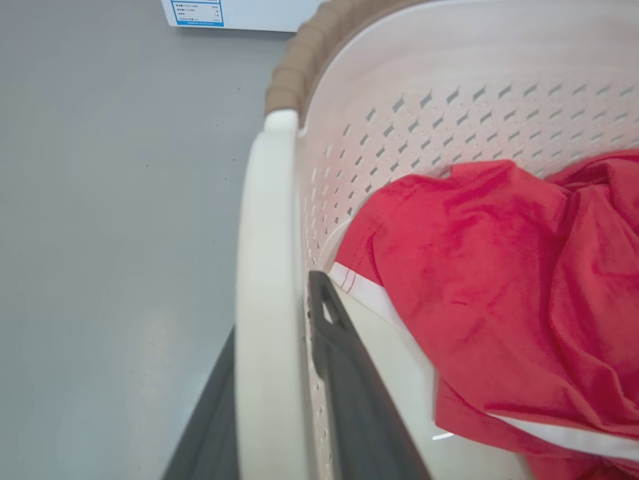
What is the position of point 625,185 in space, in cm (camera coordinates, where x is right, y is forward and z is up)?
(16.8, 18.9, 3.0)

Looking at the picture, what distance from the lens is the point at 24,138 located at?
15.12 inches

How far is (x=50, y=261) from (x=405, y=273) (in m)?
0.354

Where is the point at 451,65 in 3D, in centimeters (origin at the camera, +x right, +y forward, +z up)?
(5.8, 15.5, 7.8)

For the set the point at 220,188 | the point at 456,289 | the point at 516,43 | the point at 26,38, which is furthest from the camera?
the point at 26,38

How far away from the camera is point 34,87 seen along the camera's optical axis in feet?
1.318

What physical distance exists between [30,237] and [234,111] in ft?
0.870

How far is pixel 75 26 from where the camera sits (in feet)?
1.404

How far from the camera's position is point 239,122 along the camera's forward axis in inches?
15.53

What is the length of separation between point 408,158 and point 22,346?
1.265 ft

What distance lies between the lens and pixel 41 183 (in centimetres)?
35.7

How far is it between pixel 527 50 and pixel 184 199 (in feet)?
0.932

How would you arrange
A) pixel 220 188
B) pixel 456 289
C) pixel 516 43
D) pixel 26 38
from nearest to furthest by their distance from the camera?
1. pixel 516 43
2. pixel 456 289
3. pixel 220 188
4. pixel 26 38

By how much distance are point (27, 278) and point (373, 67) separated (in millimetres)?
393

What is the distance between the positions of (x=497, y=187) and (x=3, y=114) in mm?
565

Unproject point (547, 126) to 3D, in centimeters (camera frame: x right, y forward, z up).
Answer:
(12.6, 19.2, 6.3)

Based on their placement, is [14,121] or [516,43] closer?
[516,43]

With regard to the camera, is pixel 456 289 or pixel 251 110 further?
pixel 251 110

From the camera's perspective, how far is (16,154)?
1.253 ft

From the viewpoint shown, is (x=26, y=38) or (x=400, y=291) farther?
(x=26, y=38)

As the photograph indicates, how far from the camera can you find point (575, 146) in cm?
20.2

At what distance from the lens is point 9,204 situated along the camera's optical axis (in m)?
0.361

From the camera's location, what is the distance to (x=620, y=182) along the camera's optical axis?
19.0cm
